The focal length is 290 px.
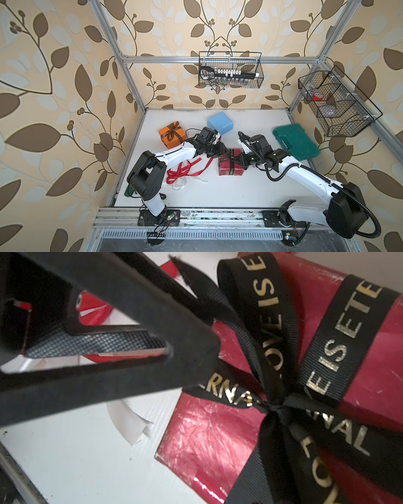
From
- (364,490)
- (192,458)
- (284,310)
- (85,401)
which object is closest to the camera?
(85,401)

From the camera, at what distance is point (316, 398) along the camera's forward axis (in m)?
0.128

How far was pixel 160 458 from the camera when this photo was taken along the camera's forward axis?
18.1cm

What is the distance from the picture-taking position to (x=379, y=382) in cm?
11.2

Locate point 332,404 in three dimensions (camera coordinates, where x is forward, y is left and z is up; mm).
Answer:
(124, -59, -11)

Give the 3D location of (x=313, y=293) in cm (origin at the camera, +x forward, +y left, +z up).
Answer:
(13.2, -5.4, 3.8)

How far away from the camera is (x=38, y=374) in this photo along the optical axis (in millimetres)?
88

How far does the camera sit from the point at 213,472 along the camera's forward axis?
0.523 ft

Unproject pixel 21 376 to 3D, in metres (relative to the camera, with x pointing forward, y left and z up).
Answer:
(0.089, 0.045, 0.001)

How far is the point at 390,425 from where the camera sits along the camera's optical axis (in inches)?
4.25

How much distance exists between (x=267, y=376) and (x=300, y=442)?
0.095 feet

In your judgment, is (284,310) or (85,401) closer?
(85,401)

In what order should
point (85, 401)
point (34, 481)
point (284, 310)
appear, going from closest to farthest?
point (85, 401) < point (284, 310) < point (34, 481)

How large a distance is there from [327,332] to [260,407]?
45 millimetres

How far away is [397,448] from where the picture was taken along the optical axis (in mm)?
103

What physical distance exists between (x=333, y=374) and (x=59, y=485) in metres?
0.336

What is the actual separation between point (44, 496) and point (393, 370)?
38.8cm

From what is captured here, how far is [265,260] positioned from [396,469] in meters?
0.103

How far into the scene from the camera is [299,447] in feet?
0.369

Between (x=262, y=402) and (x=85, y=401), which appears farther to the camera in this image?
(x=262, y=402)

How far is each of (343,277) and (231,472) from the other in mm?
105

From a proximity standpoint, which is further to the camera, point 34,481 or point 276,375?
point 34,481

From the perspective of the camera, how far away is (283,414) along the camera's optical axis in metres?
0.129
